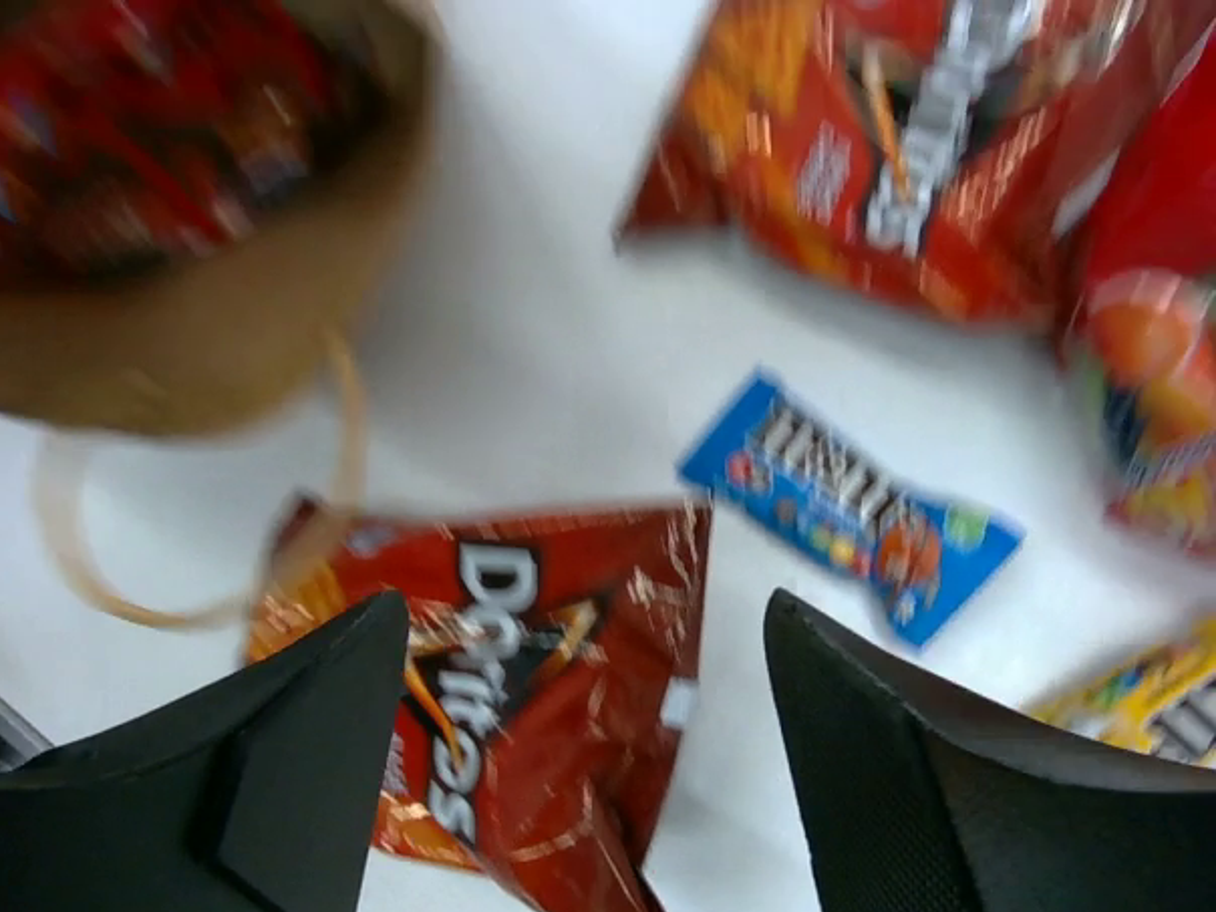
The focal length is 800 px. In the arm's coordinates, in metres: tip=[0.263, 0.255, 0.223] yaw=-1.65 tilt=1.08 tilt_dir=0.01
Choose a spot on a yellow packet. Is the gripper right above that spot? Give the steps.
Yellow packet: at (1136, 705)
Where the gripper would land: (653, 623)
Error right in the picture ≈ 0.183 m
Error up in the picture ≈ -0.032 m
Picture right, in the arm's axes = (cos(yaw), sin(yaw)) = (cos(-1.65), sin(-1.65)) = (-0.079, -0.997)
Picture up, in the arm's axes = (-sin(yaw), cos(yaw)) = (0.997, -0.079)
Move = error right × picture right + error up × picture up = 0.183 × (-0.079, -0.997) + (-0.032) × (0.997, -0.079) = (-0.046, -0.180) m
New position = tip + move = (0.263, 0.255) + (-0.046, -0.180) = (0.217, 0.075) m
Distance to move = √((-0.046)² + (-0.180)²) = 0.186 m
Lined up (within 0.02 m)? 0.186 ≥ 0.02, so no
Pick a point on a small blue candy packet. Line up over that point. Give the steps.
Small blue candy packet: at (854, 504)
Where the gripper would land: (653, 623)
Error right in the picture ≈ 0.084 m
Error up in the picture ≈ 0.054 m
Picture right, in the arm's axes = (cos(yaw), sin(yaw)) = (cos(-1.65), sin(-1.65)) = (-0.079, -0.997)
Picture up, in the arm's axes = (-sin(yaw), cos(yaw)) = (0.997, -0.079)
Move = error right × picture right + error up × picture up = 0.084 × (-0.079, -0.997) + 0.054 × (0.997, -0.079) = (0.047, -0.088) m
New position = tip + move = (0.263, 0.255) + (0.047, -0.088) = (0.310, 0.167) m
Distance to move = √(0.047² + (-0.088)²) = 0.100 m
Lined up before the move (within 0.02 m)? 0.100 ≥ 0.02, so no
